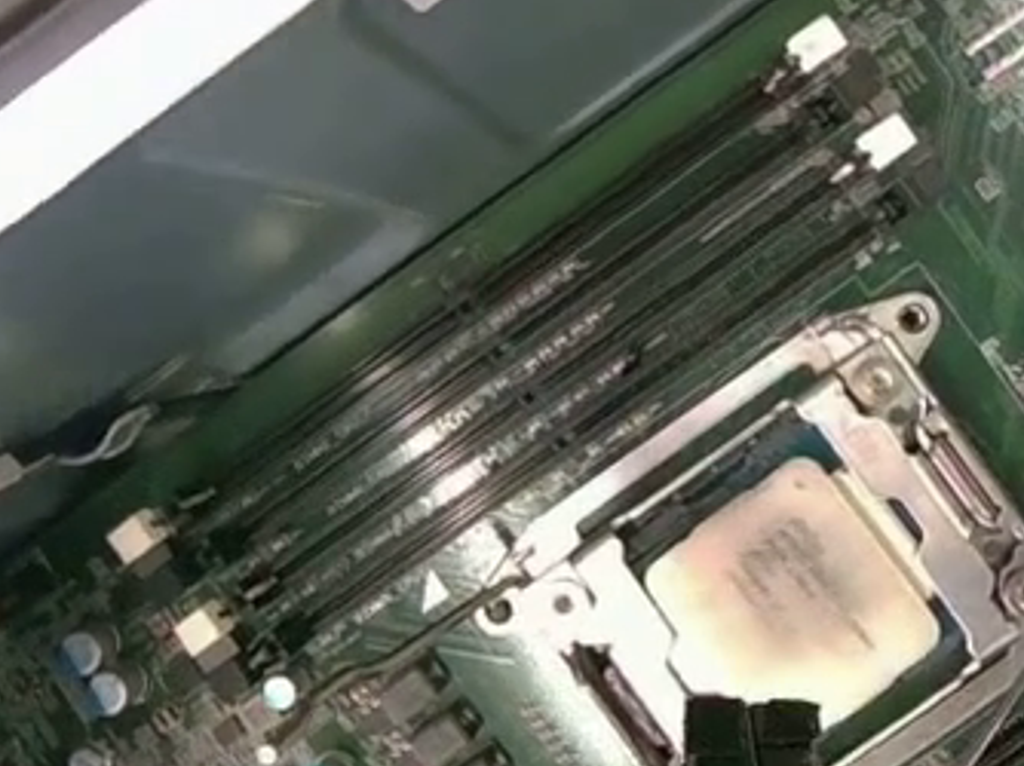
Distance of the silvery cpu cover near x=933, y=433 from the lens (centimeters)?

Approx. 21.8 centimeters

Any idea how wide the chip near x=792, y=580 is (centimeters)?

Approx. 4.3 centimeters

